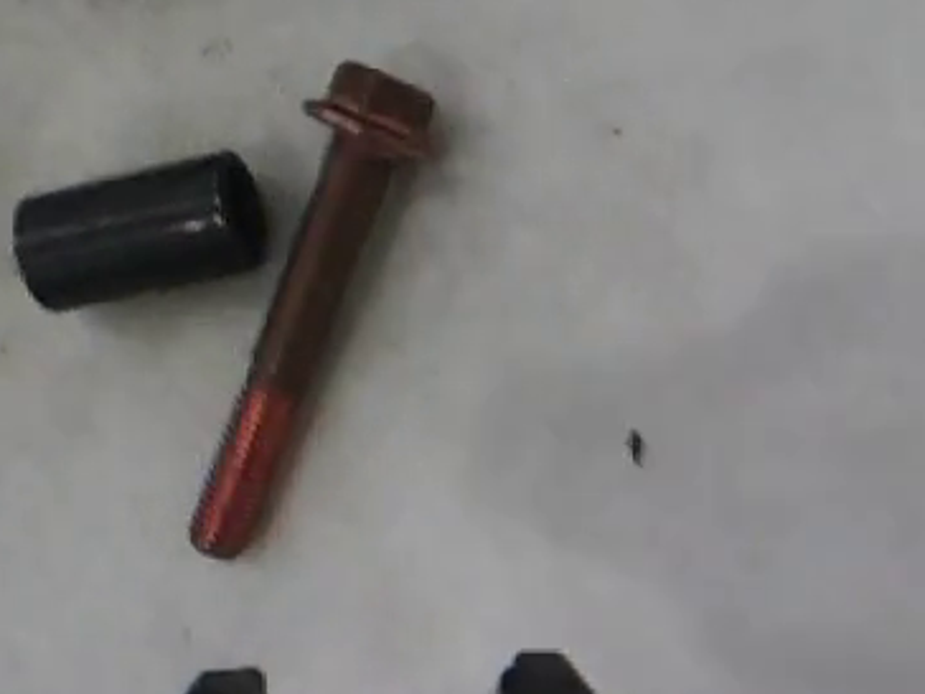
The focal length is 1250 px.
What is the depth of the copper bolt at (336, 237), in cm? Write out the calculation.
Real size ~ 7.0 cm
Opposite edges: (255, 536), (382, 73)
Size in the image = sqrt((382 - 255)**2 + (536 - 73)**2) = 480 px
Distance from the camera = focal length * real size / size in the image = 1250 * 7.0 / 480 = 18.2 cm
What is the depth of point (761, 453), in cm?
17.1
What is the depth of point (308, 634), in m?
0.188
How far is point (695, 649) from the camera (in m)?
0.174
